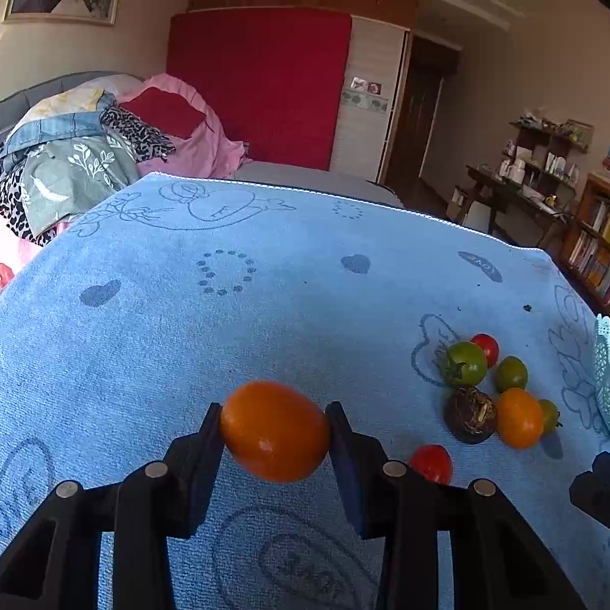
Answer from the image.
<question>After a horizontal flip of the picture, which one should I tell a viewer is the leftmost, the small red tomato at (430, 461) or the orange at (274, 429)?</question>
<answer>the small red tomato</answer>
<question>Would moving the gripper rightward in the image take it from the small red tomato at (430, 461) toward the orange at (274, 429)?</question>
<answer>no</answer>
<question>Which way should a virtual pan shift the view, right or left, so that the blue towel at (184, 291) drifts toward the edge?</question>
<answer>right</answer>
